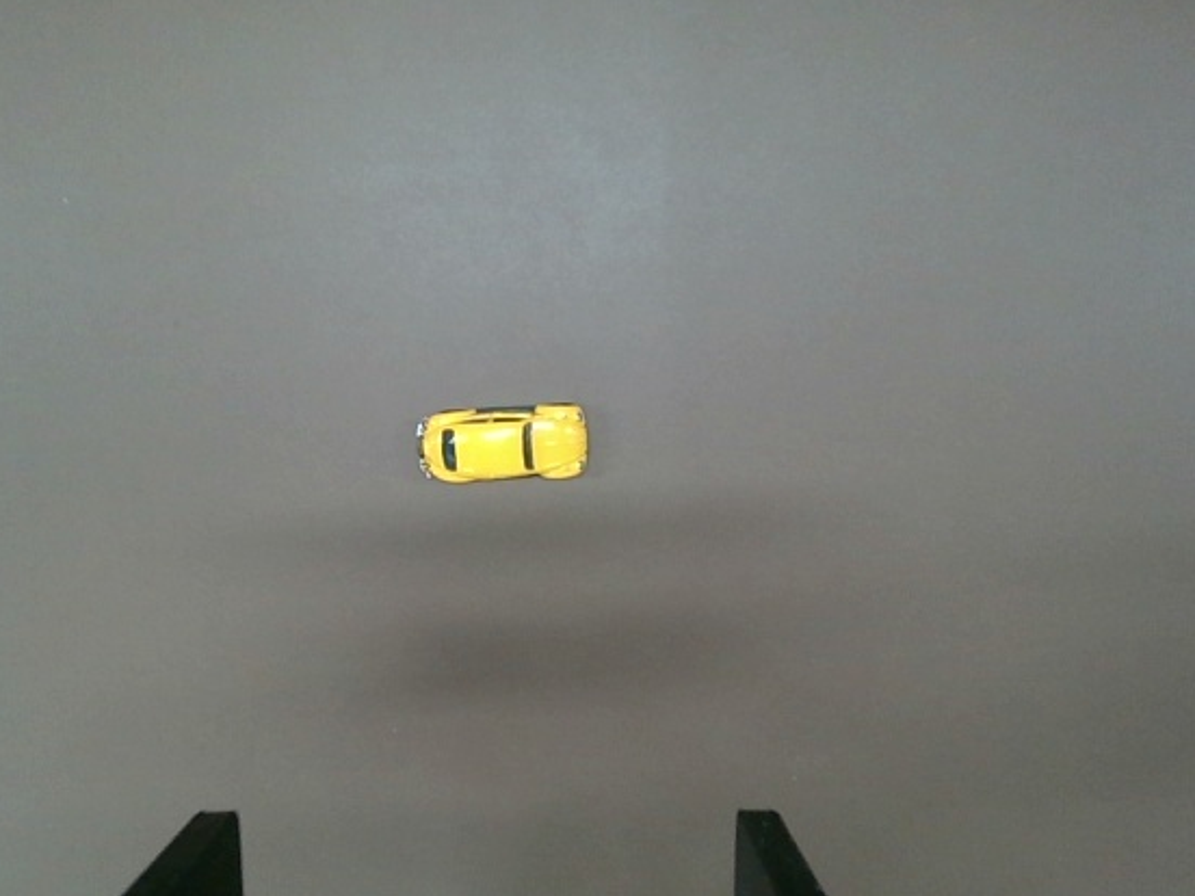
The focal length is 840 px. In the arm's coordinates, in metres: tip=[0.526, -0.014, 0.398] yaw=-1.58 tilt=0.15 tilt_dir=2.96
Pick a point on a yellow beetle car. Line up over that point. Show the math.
Yellow beetle car: at (466, 444)
Where the gripper would land: (542, 464)
Gap right in the image ≈ -0.047 m
Gap up in the image ≈ 0.015 m
Image right, in the arm's axes = (cos(yaw), sin(yaw)) = (cos(-1.58), sin(-1.58)) = (-0.009, -1.000)
Image up, in the arm's axes = (-sin(yaw), cos(yaw)) = (1.000, -0.009)
Move = gap right × image right + gap up × image up = -0.047 × (-0.009, -1.000) + 0.015 × (1.000, -0.009) = (0.015, 0.047) m
Goal = tip + move = (0.526, -0.014) + (0.015, 0.047) = (0.541, 0.033) m
Distance to move = √(0.015² + 0.047²) = 0.049 m
Already lined up (within 0.02 m)? 0.049 ≥ 0.02, so no
